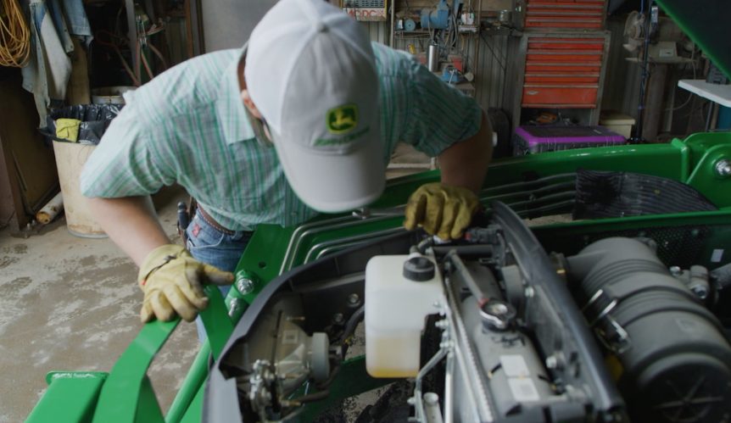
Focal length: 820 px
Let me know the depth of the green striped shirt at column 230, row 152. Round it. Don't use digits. One hundred seventy-five centimetres
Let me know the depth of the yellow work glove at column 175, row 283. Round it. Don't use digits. One hundred sixty-five centimetres
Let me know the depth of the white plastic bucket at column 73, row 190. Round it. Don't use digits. Three hundred thirty-six centimetres
